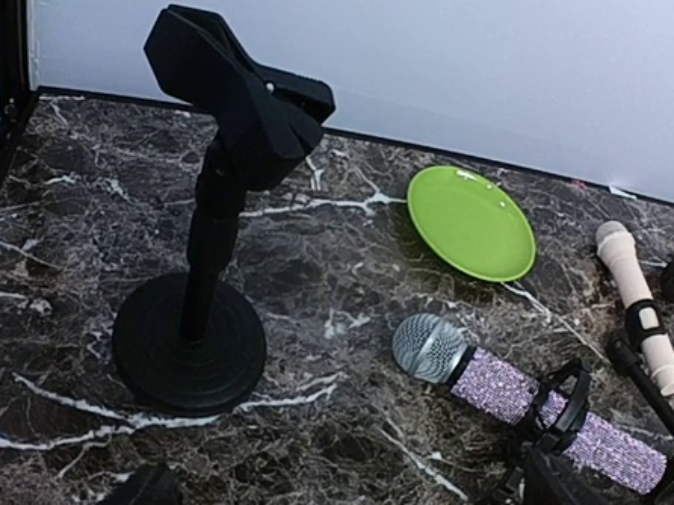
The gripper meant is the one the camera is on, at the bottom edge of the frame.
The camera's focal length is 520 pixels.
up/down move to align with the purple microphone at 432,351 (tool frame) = 147 millimeters down
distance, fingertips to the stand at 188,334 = 255 millimeters
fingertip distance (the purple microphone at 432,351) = 279 millimeters
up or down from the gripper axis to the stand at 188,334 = down
